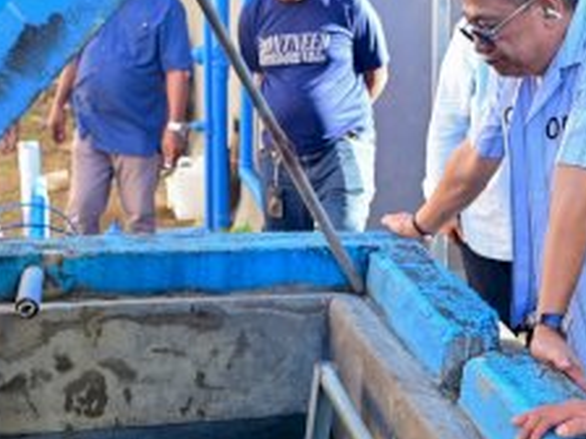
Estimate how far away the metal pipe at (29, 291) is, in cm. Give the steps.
Edge pixels: (33, 264), (26, 318)
True span: about 10.9 cm
Span in pixels = sqrt((33 - 26)^2 + (318 - 264)^2) = 54 px
Focal length: about 1170 px
Distance = focal length * true span / span in pixels = 1170 * 10.9 / 54 = 236.2 cm
